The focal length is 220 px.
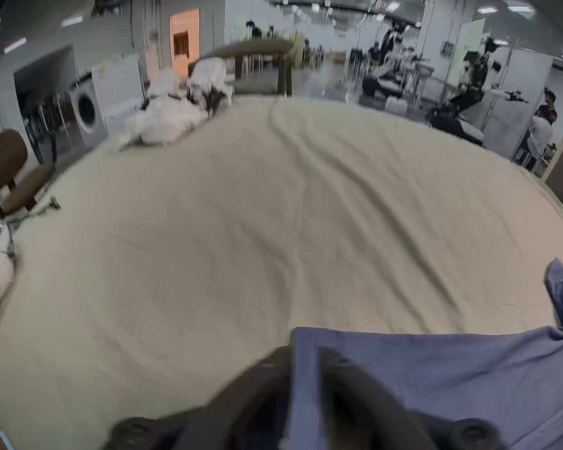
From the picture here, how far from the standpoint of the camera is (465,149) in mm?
574

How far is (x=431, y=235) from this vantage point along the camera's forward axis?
0.831 ft

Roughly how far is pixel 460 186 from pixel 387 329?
39.1 centimetres

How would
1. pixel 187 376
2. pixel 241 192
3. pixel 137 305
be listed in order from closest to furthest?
pixel 187 376 < pixel 137 305 < pixel 241 192

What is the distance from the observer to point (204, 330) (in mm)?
169

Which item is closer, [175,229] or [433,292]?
[433,292]

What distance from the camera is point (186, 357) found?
151 mm

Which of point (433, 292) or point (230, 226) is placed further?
point (230, 226)

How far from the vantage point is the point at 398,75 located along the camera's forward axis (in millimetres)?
2907

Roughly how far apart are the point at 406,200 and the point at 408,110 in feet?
11.695

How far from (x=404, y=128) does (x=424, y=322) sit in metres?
0.654

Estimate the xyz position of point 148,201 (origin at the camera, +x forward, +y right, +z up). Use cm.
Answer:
(30.1, -20.4, 4.0)

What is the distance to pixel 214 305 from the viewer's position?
18.7 centimetres

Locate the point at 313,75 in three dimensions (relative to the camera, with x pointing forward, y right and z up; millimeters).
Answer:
(4742, 695, 3823)

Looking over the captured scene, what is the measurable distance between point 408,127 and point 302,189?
22.80 inches

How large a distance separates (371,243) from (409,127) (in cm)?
61.7

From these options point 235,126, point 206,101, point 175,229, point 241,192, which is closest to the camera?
point 175,229

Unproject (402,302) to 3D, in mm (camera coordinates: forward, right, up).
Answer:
(185, 119, -75)

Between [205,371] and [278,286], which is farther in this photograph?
[278,286]

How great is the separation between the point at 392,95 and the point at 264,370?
159.06 inches

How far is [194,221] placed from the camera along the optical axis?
0.875 feet

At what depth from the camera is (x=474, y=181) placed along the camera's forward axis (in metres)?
0.393

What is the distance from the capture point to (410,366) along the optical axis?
0.417 feet
